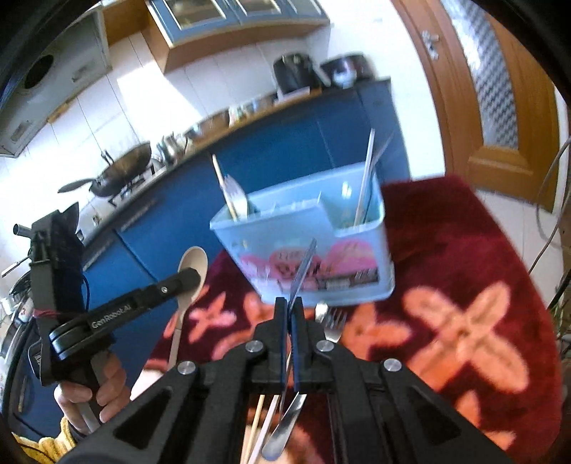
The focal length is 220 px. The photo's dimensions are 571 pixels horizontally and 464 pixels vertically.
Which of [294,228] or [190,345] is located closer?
[294,228]

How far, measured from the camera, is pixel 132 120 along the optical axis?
77.3 cm

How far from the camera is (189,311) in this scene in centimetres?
36.7

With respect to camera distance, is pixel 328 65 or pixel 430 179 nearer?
pixel 430 179

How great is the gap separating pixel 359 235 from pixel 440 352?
0.142 meters

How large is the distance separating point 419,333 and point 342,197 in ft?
0.556

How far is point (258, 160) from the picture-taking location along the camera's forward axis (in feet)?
2.389

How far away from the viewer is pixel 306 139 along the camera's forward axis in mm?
815

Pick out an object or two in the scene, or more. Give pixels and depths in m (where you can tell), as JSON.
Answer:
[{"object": "spoon", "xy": [194, 266], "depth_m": 0.202}, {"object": "metal fork", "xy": [333, 323], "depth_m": 0.232}, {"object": "metal knife", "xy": [303, 268]}, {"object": "caddy", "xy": [306, 246]}]

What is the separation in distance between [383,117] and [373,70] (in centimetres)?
39.3

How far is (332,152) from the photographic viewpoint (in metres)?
0.911

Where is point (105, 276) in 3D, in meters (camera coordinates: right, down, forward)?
(-0.578, 0.090, 0.522)

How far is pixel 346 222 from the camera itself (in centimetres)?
25.2

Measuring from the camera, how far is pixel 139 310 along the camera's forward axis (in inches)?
4.92

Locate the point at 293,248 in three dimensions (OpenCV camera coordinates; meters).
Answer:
(0.007, 0.000, 0.221)

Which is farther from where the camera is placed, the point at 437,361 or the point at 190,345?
the point at 190,345

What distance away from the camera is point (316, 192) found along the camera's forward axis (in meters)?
0.244

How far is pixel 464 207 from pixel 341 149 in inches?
30.46
